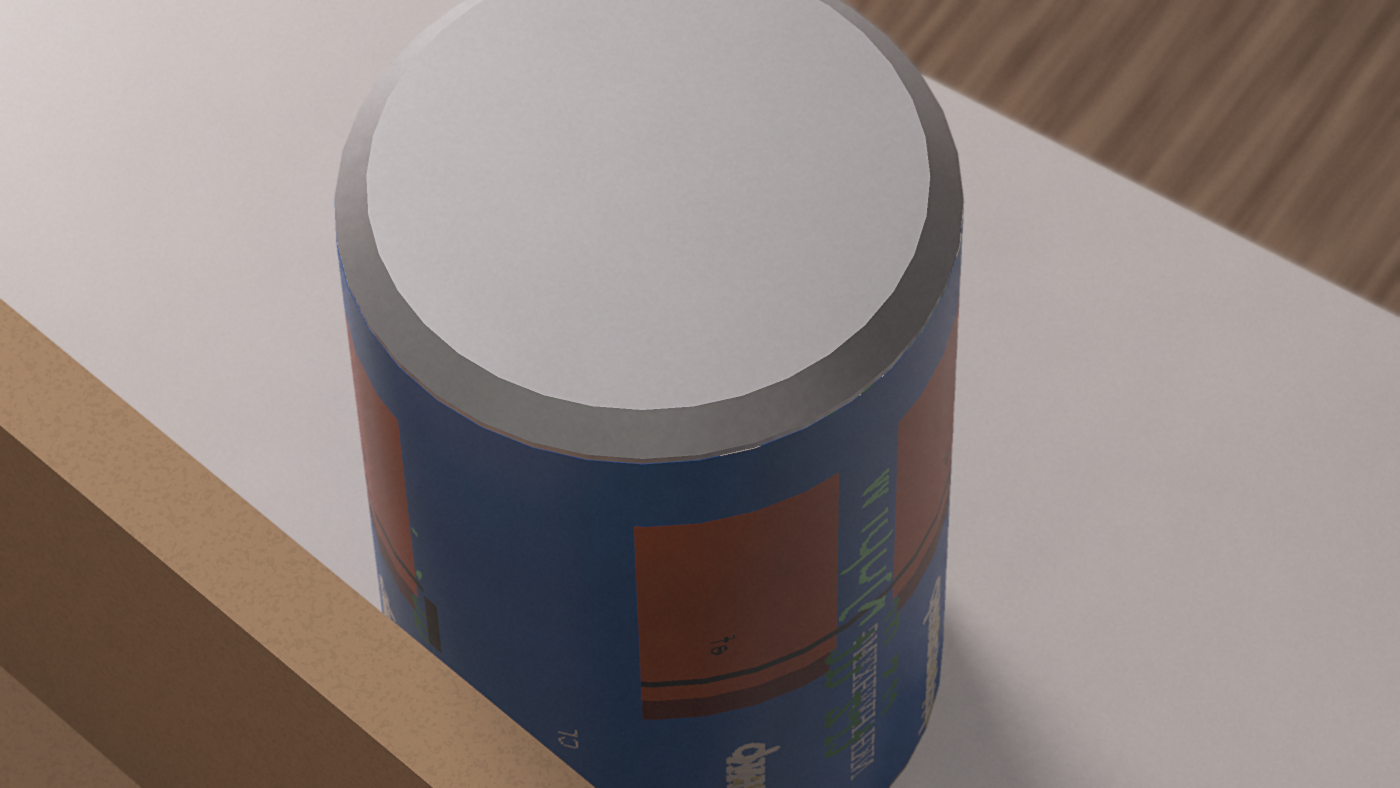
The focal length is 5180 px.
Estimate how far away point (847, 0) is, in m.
1.541
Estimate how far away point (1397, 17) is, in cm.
153.5
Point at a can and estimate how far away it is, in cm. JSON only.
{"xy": [663, 379], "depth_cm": 59.0}
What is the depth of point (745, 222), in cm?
60.2
